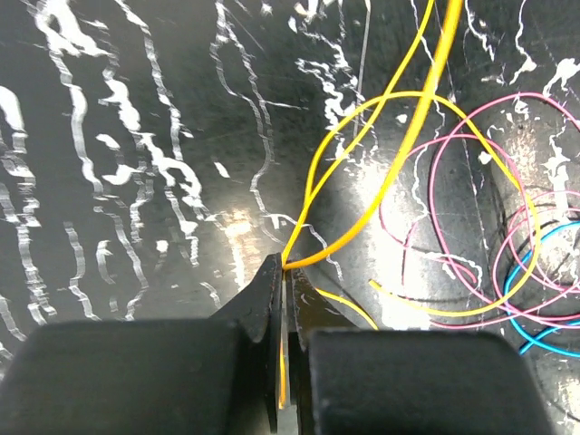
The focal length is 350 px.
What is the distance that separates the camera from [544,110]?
180mm

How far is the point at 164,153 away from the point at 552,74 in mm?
209

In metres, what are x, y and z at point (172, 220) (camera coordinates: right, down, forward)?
(-0.070, 0.000, 0.209)

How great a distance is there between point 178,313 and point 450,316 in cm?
16.4

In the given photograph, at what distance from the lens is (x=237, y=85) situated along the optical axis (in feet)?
0.629

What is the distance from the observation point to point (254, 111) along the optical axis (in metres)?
0.193

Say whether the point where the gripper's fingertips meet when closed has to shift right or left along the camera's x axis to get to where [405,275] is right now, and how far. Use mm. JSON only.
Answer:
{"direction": "right", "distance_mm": 67}

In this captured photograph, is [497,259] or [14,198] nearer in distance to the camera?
[497,259]

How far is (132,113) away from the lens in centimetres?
20.0

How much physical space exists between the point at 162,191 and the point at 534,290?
0.219m

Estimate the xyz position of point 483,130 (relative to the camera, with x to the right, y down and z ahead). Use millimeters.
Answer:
(101, -48, 184)

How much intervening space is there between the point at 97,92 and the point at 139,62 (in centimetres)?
3.1

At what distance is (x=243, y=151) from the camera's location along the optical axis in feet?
0.649

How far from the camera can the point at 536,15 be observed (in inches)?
6.81

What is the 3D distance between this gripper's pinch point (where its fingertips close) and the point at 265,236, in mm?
58

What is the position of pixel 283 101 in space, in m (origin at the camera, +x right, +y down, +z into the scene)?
(-0.004, -0.065, 0.191)

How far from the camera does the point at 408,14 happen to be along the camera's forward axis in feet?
0.584

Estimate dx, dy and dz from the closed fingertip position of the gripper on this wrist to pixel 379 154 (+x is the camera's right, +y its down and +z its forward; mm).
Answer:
(50, -55, 42)

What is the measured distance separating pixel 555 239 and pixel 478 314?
0.058 metres

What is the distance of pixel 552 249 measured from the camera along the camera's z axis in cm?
19.2

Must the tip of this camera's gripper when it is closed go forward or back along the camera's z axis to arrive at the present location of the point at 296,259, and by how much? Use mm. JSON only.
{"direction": "forward", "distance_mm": 57}

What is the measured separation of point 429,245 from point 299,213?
0.075 metres

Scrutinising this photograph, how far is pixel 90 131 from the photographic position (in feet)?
0.669
